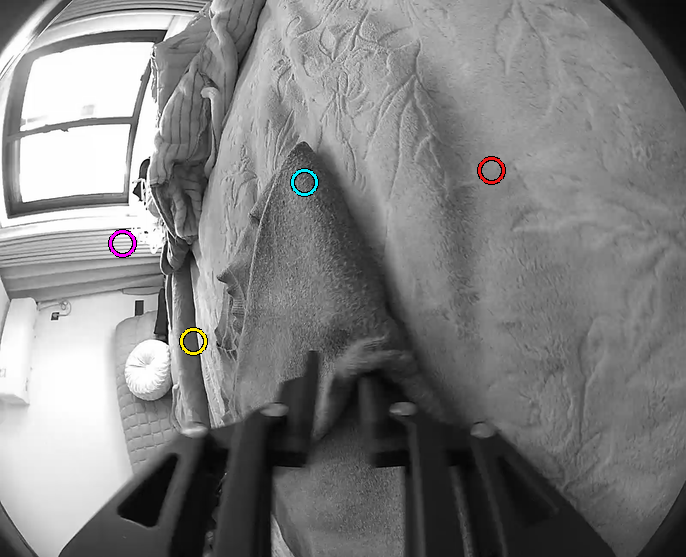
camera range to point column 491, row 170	7.4 cm
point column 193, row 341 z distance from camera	60.5 cm
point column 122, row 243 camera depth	140.5 cm
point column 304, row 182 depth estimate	13.9 cm
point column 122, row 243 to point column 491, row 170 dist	212.4 cm
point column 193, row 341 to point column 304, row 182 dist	63.6 cm
